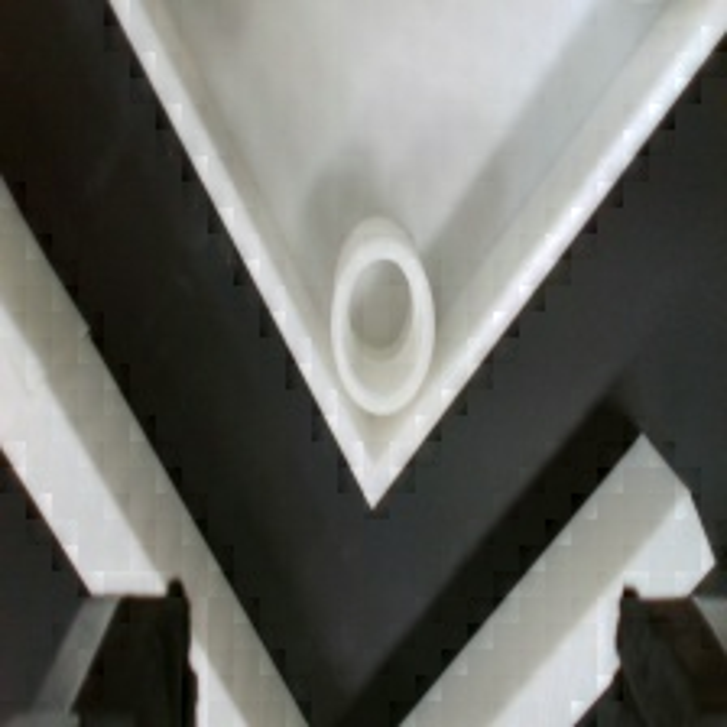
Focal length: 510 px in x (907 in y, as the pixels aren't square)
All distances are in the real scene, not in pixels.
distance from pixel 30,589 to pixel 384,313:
154 mm.
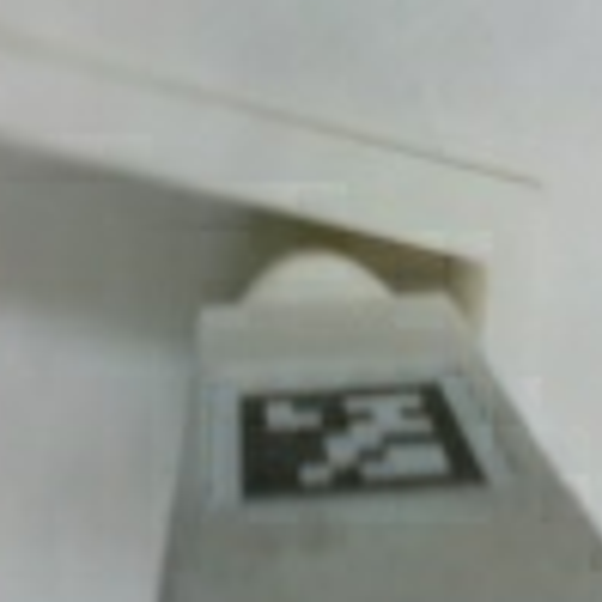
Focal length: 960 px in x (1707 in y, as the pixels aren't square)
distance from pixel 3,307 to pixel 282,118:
51 mm.
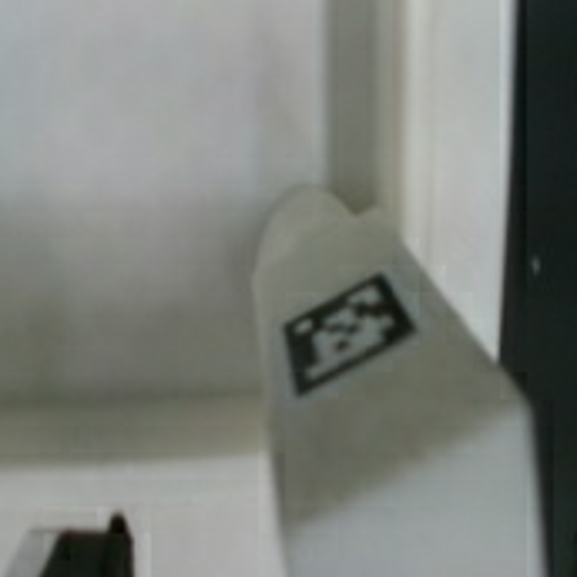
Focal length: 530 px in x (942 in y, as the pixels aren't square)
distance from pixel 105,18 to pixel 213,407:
64 mm.
